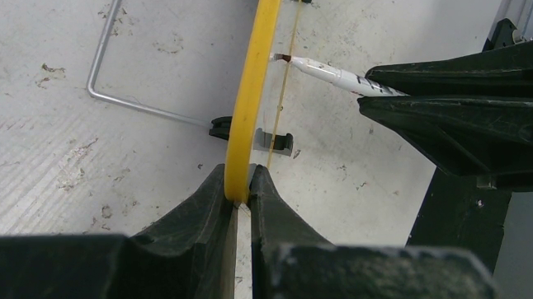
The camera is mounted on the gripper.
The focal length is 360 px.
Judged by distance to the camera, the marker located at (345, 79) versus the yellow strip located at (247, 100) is farther.
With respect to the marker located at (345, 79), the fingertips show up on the left side of the frame.
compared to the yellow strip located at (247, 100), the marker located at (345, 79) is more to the right in this shot.
